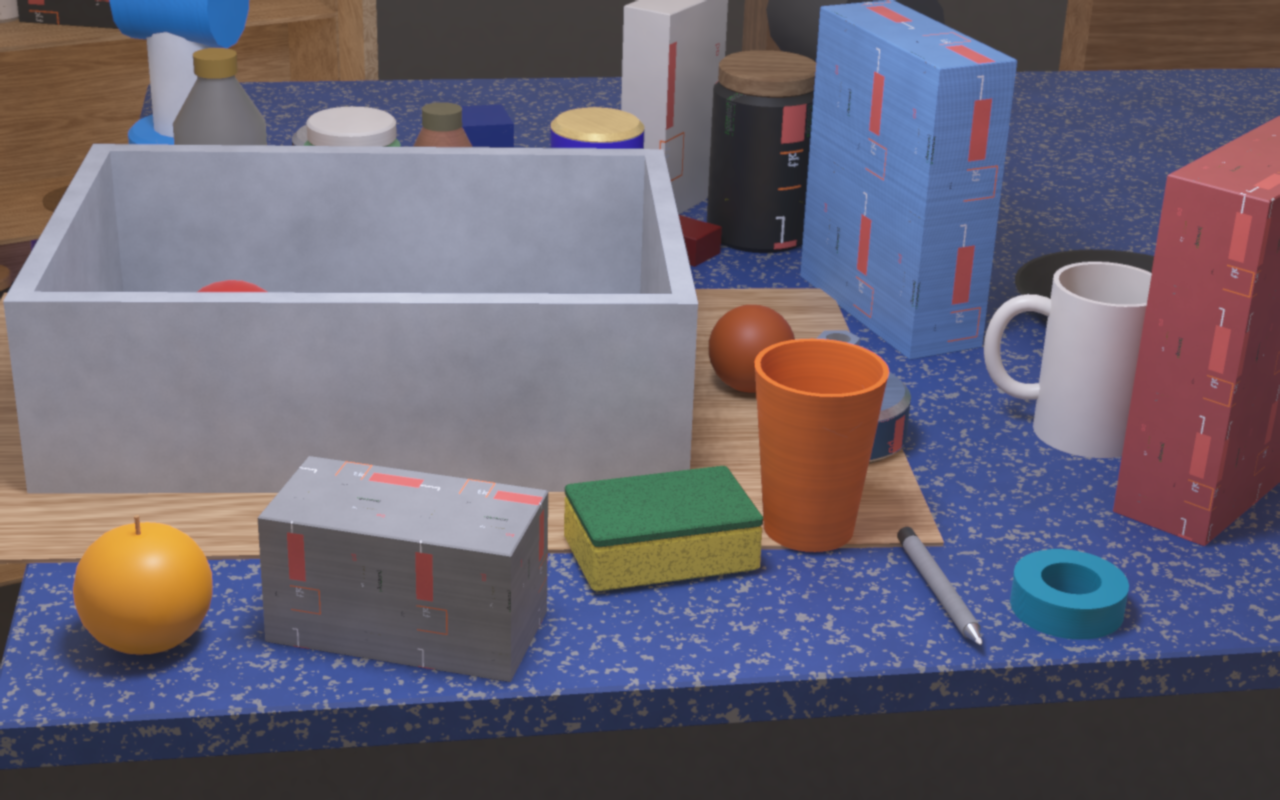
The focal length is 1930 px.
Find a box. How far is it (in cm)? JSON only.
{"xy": [906, 174], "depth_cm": 127.6}
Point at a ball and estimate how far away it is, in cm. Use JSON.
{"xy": [744, 343], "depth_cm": 121.8}
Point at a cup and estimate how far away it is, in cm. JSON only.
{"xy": [816, 438], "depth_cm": 103.4}
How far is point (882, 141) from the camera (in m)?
1.297
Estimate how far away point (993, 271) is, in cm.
145.7
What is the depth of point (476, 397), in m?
1.096
